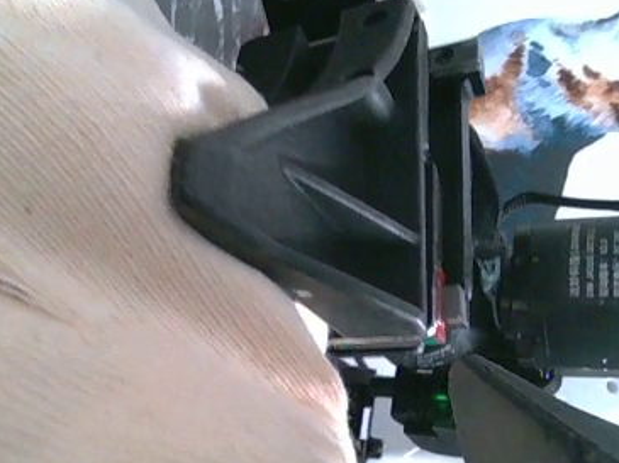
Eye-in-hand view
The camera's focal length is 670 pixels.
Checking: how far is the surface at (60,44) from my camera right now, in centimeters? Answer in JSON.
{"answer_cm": 10.3}

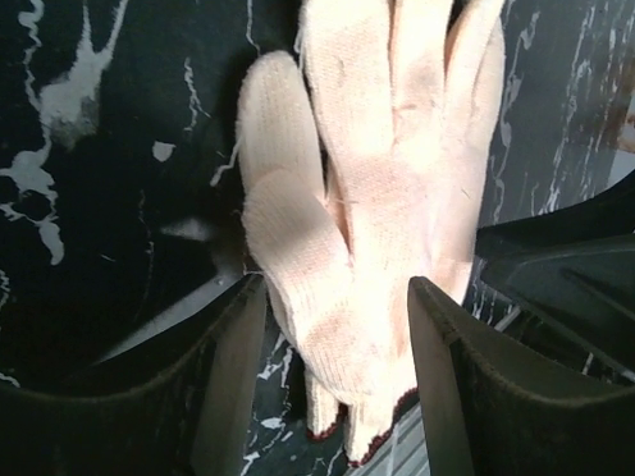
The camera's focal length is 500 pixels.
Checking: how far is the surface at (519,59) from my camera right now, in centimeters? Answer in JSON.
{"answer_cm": 27.9}

